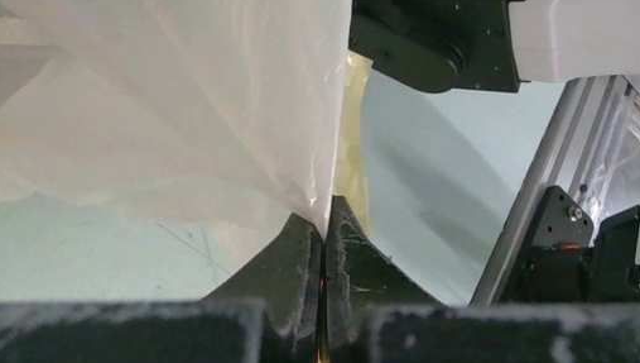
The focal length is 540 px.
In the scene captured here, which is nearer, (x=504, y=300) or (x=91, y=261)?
(x=91, y=261)

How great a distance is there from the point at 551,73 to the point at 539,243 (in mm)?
333

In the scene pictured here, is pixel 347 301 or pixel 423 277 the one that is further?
pixel 423 277

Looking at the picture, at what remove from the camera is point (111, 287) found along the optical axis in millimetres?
347

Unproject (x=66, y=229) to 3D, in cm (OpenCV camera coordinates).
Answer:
(-15.6, 2.9, 34.0)

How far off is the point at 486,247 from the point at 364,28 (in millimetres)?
328

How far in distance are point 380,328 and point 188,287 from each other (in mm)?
353

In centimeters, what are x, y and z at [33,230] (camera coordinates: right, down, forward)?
(-17.2, 2.9, 33.2)

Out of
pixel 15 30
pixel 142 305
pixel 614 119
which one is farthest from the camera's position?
pixel 614 119

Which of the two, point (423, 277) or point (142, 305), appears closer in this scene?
point (142, 305)

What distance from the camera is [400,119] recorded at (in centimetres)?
47.7

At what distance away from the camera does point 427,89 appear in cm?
23.9

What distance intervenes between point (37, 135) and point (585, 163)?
0.528 metres

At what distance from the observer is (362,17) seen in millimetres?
221

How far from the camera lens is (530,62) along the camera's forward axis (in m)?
0.216

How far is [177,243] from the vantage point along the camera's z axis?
1.215 feet

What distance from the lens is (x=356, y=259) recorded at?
95 millimetres

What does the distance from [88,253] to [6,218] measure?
0.051m

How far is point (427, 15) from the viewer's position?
0.726 feet

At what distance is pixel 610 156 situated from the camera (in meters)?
0.609

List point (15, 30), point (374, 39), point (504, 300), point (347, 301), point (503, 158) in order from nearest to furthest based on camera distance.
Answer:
point (347, 301) → point (374, 39) → point (15, 30) → point (504, 300) → point (503, 158)

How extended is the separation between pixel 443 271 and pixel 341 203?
0.362 meters

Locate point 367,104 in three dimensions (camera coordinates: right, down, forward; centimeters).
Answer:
(4.2, -6.7, 46.3)
